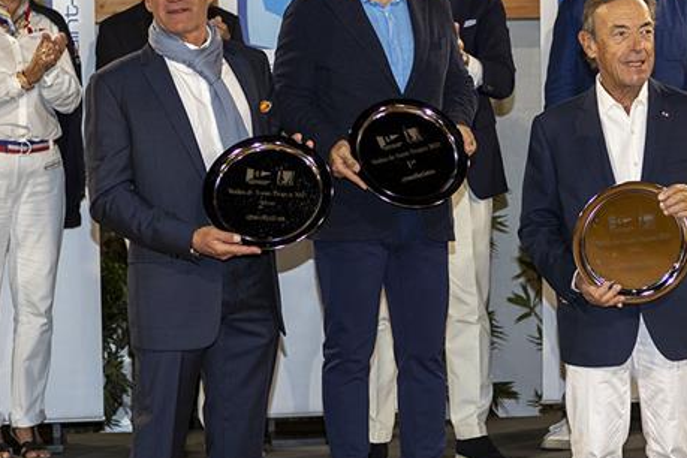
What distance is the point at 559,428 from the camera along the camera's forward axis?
565 cm

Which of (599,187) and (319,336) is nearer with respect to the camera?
(599,187)

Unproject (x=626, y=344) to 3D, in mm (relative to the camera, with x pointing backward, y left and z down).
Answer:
(-3978, -695, 285)

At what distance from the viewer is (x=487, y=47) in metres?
5.27

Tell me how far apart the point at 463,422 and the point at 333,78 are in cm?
168

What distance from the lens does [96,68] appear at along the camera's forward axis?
18.7ft

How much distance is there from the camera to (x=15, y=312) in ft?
17.9

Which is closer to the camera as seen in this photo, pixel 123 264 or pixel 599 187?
pixel 599 187

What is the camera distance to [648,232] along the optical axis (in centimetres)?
393

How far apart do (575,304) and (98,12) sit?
3009 mm

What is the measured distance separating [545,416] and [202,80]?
2.90 metres

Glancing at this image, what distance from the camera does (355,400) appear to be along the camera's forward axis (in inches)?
159

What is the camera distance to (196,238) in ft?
12.2

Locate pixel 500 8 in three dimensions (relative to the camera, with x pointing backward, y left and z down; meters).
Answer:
(-5.33, -0.52, -0.73)

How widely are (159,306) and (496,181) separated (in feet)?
5.71

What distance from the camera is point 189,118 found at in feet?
12.7

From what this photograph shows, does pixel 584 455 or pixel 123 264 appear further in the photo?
pixel 123 264

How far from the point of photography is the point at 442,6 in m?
4.21

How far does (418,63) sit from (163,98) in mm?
675

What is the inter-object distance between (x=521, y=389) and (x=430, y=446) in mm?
2612

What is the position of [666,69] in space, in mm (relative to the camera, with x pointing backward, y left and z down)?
(-5119, -1021, -504)
